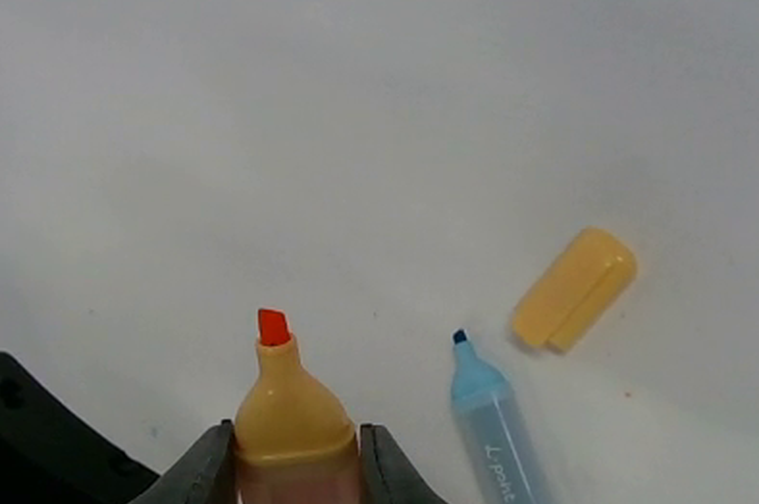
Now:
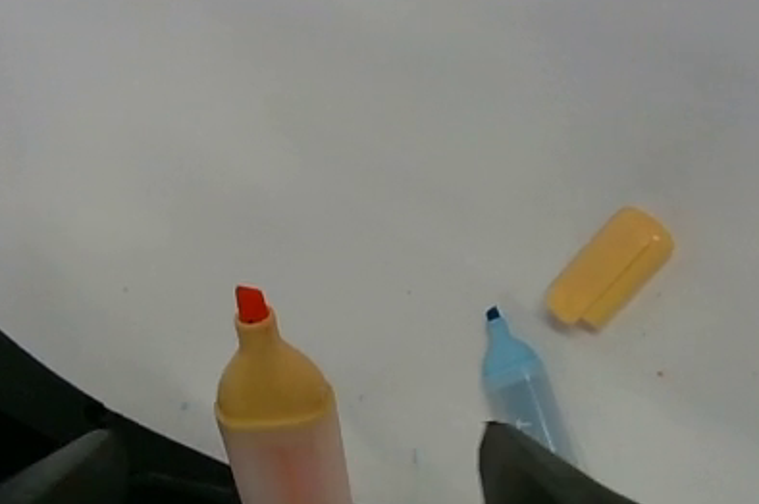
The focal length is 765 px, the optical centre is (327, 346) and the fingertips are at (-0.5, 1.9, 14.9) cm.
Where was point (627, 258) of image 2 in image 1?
[591, 279]
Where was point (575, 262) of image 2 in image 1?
[539, 284]
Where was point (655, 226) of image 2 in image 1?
[618, 246]
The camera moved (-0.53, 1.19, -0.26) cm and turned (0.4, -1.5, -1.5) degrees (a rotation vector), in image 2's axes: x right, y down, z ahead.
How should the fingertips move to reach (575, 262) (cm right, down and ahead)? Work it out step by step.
In image 1: (539, 284)
Lens distortion: small
Without the rotation = (539, 284) rotated by (-0.4, 1.5, 1.5) degrees = (562, 295)
Disparity in y = 295 - 262 = 33 px
Pixels from centre = 295 - 346 = -51 px
Depth = (focal length * move down - pixels from centre * move ahead) / disparity = (765 * 1.19 - (-51) * (-0.26)) / 33 = (910.35 - 13.26) / 33 = 897.09 / 33 = 27.2 cm
Right of the camera = (x - centre x) * depth / focal length = (575 - 327) * 27.2 / 765 = 8.8 cm
Down from the camera = (y - centre y) * depth / focal length = (262 - 346) * 27.2 / 765 = -3.0 cm
From the fingertips = (right, down, depth) - fingertips = (8.8, -3.0, 27.2) - (-0.5, 1.9, 14.9) = (9.3, -4.9, 12.3) cm
Is that point where the fingertips would close? no
